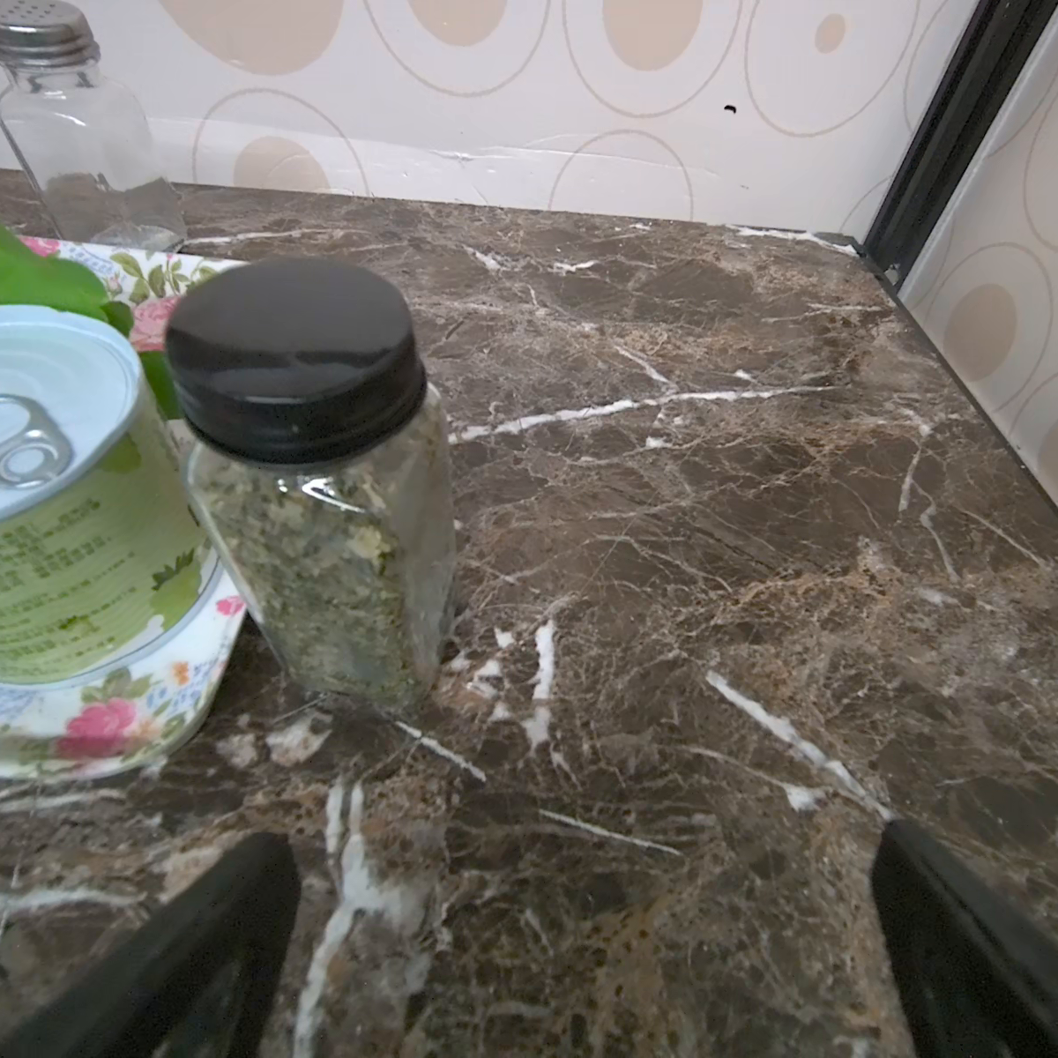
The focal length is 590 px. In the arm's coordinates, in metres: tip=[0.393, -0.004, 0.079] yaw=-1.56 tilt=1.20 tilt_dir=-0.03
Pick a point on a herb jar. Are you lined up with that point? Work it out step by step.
Herb jar: pixel (315, 468)
Spot straight below the gripper: (551, 942)
Gap right in the picture: about -0.051 m
Gap up in the picture: about 0.051 m
Picture right, in the arm's axes = (cos(yaw), sin(yaw)) = (cos(-1.56), sin(-1.56)) = (0.011, -1.000)
Picture up, in the arm's axes = (-sin(yaw), cos(yaw)) = (1.000, 0.011)
Move = gap right * picture right + gap up * picture up = -0.051 * (0.011, -1.000) + 0.051 * (1.000, 0.011) = (0.050, 0.052) m
Target = tip + move = (0.393, -0.004) + (0.050, 0.052) = (0.443, 0.048) m
Length of the move = sqrt(0.050^2 + 0.052^2) = 0.072 m
Lined up (within 0.02 m)? 0.072 >= 0.02, so no
